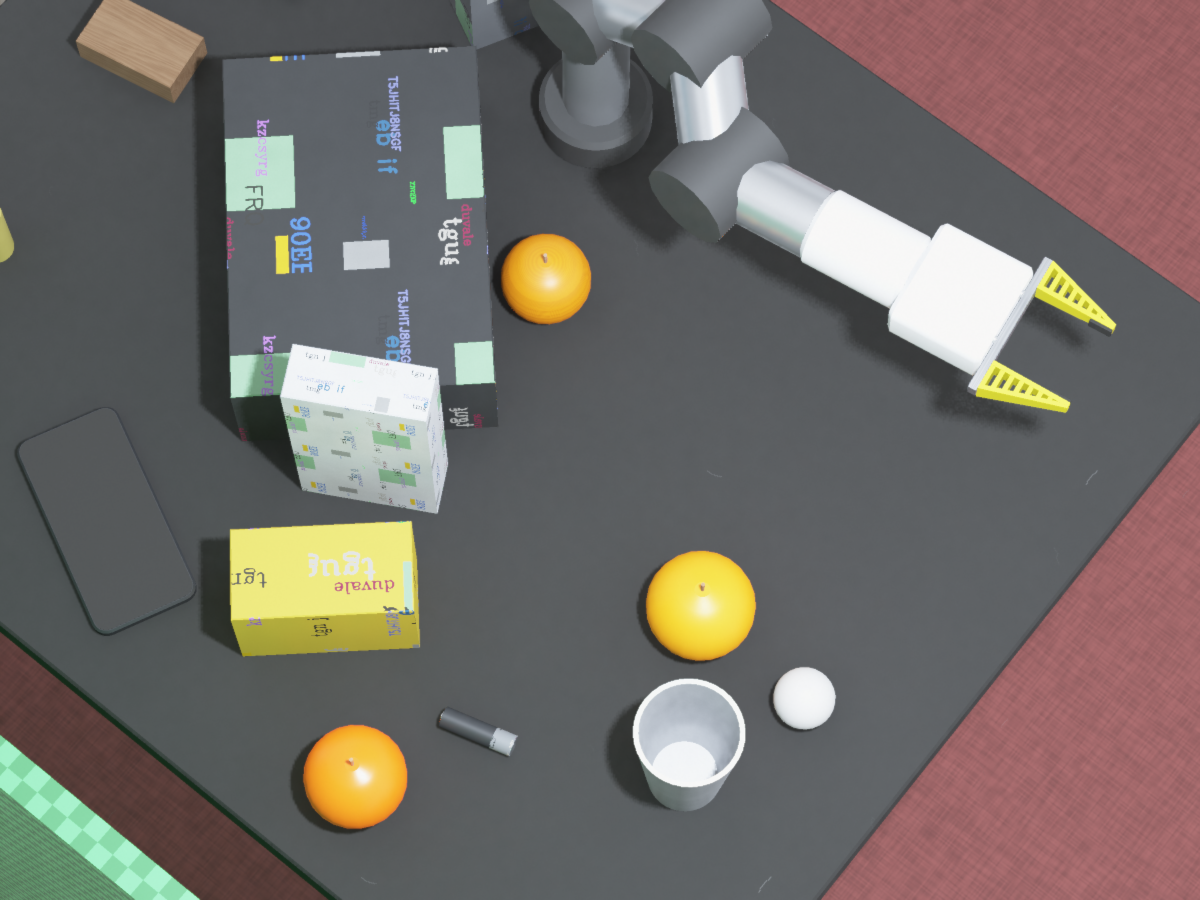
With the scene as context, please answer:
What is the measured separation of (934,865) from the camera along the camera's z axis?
2833 mm

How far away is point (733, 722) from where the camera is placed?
196.4cm

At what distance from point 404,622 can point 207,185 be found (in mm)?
370

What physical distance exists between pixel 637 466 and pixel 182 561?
12.12 inches

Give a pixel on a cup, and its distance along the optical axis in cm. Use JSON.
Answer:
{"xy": [688, 742], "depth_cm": 204.2}

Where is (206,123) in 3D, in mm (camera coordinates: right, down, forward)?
(-274, -227, 2206)

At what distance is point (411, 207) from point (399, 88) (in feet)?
0.292

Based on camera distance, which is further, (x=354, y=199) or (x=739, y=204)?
(x=354, y=199)

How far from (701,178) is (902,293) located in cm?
14.1

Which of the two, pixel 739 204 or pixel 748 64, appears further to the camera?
pixel 748 64

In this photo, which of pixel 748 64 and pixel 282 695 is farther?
pixel 748 64

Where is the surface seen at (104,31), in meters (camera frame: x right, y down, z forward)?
(-0.345, -0.291, 2.204)

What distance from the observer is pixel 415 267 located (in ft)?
6.823

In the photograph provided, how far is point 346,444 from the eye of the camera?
2.010 metres

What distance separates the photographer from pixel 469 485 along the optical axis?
2.109m

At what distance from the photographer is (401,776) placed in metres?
1.993

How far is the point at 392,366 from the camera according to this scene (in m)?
1.959

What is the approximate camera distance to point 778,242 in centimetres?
194.9
